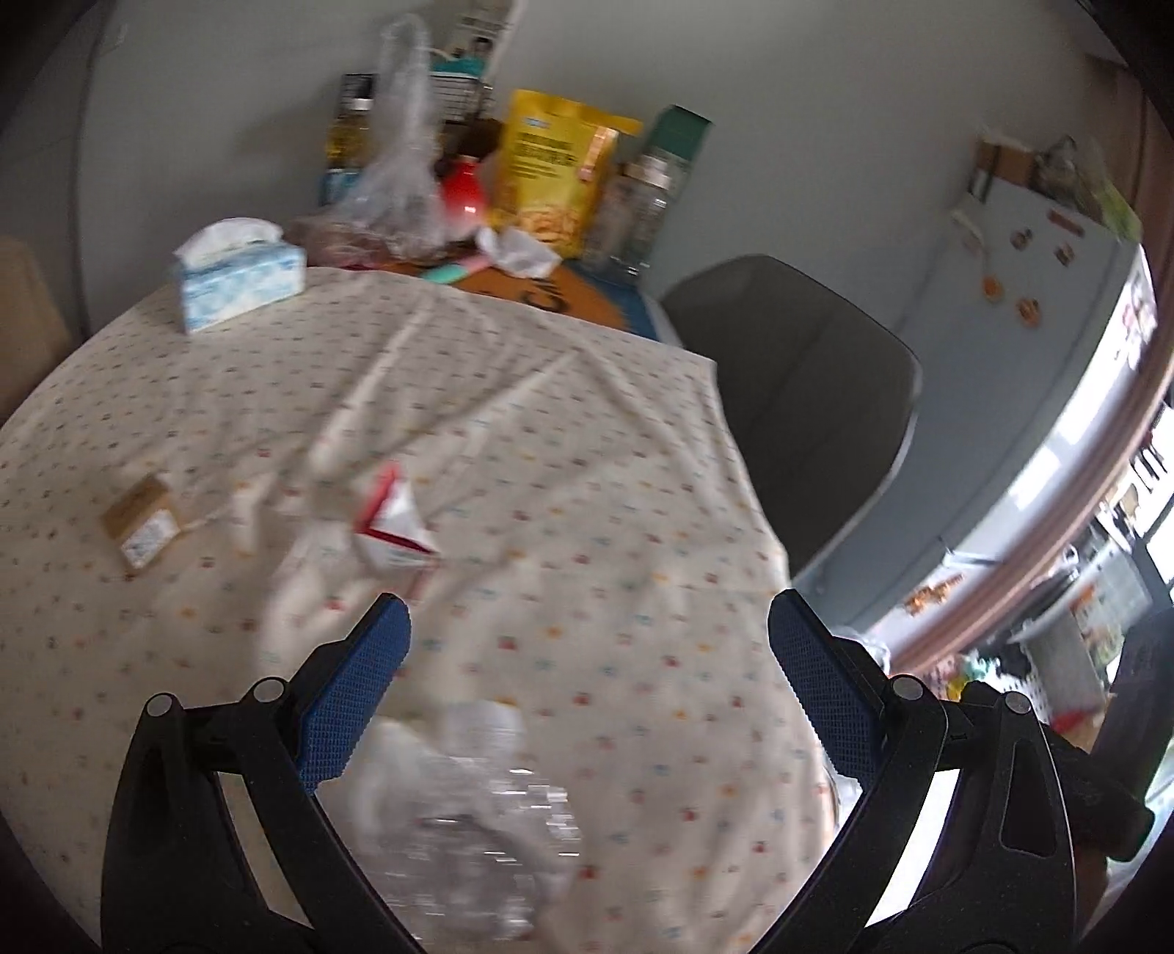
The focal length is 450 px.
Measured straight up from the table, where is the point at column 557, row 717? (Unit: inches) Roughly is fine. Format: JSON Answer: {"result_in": 0}
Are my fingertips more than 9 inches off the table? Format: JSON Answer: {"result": false}
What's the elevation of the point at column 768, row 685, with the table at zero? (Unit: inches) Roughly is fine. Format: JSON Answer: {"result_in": 0}
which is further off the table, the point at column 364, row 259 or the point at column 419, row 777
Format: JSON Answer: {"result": "point at column 419, row 777"}
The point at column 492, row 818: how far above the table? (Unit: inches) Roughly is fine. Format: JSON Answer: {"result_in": 1}
